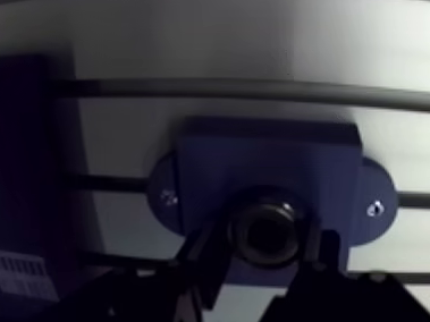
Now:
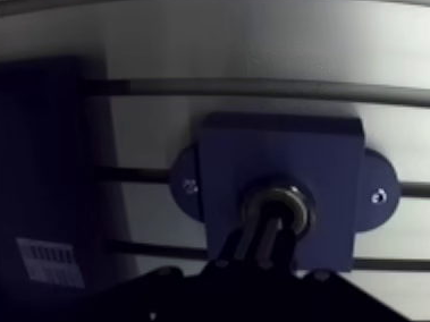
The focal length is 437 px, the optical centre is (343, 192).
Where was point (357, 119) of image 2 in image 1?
[353, 125]
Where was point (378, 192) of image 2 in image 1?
[374, 203]
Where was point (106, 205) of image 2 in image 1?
[78, 216]
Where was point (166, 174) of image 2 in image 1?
[142, 183]
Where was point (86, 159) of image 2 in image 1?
[56, 166]
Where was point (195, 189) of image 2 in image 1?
[175, 200]
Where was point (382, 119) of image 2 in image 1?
[379, 125]
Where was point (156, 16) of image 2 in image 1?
[130, 9]
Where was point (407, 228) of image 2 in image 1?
[404, 240]
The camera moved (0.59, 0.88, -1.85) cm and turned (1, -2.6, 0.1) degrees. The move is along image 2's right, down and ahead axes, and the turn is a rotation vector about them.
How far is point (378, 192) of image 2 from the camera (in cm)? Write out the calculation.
In image 1: (374, 203)
Lens distortion: small
With the camera's turn undone = (374, 203) rotated by (-1, 2.6, -0.1) degrees = (394, 211)
Disparity in y = 211 − 192 = 19 px
Pixels from centre = 211 − 192 = 19 px
Depth = (focal length × move down − pixels from centre × move ahead) / disparity = (437 × 0.88 − 19 × (-1.85)) / 19 = (384.56 − (-35.15)) / 19 = 419.71 / 19 = 22.1 cm
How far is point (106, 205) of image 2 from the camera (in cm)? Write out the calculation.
In image 1: (78, 216)
Lens distortion: too large to triangulate
Estimated depth ≈ 22.9 cm
